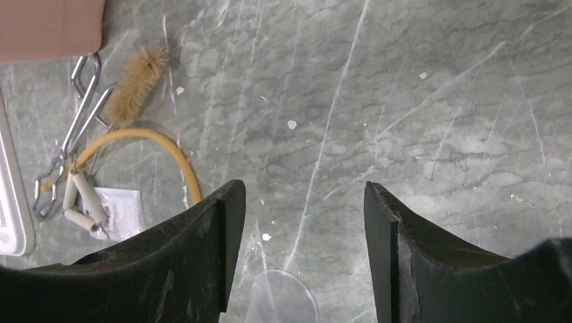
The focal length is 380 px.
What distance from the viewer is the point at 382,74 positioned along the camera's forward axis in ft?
0.757

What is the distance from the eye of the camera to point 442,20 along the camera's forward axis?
20.6 cm

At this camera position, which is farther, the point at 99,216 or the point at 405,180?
the point at 99,216

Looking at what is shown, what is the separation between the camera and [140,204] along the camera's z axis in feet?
1.255

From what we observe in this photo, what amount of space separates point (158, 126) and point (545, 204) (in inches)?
11.89

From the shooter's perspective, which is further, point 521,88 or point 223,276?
point 521,88

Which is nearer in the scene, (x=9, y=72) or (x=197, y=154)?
(x=197, y=154)

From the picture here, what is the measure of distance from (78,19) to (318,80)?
222 millimetres

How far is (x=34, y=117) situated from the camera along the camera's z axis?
1.498ft

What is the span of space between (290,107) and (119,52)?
0.617 ft

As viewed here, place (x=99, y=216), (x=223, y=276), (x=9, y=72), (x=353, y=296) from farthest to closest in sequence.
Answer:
1. (x=9, y=72)
2. (x=99, y=216)
3. (x=353, y=296)
4. (x=223, y=276)

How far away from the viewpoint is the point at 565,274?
0.037 m

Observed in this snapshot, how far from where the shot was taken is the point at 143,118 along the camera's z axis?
1.172 ft

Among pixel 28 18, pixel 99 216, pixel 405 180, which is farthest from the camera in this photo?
pixel 99 216

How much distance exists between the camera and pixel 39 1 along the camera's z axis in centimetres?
29.7

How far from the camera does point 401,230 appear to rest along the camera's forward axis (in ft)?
0.305

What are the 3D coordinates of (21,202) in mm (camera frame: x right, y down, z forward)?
(-327, 50, 500)

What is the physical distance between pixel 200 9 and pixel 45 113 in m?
0.258

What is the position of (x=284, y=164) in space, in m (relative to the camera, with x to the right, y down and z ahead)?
(0.000, 0.002, 0.284)

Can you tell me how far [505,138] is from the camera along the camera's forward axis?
200mm

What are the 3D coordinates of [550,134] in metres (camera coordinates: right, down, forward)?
(0.140, -0.014, 0.188)

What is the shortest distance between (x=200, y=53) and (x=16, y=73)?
28.8 centimetres

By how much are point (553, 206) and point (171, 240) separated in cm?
20.0
